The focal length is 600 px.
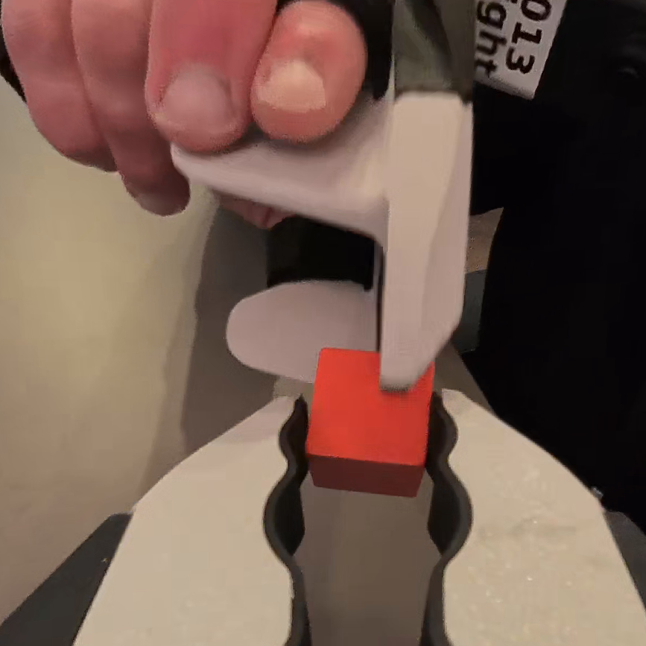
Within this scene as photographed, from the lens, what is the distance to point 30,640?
0.069 metres

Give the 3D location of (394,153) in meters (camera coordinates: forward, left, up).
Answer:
(0.119, -0.014, 0.029)

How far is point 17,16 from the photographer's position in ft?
0.532

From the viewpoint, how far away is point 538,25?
20.4 cm

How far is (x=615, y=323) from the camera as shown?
33.2 cm

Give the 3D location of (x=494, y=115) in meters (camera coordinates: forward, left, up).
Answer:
(0.387, -0.104, 0.118)

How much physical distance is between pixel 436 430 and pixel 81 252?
345 millimetres

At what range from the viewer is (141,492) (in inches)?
11.72

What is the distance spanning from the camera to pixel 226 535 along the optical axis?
8.5 cm

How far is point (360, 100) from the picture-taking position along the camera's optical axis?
0.441 feet

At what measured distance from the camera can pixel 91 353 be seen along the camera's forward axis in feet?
1.156

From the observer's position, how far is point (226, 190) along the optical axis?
12.9cm

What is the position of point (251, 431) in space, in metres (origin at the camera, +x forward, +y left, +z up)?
(0.111, 0.013, -0.021)
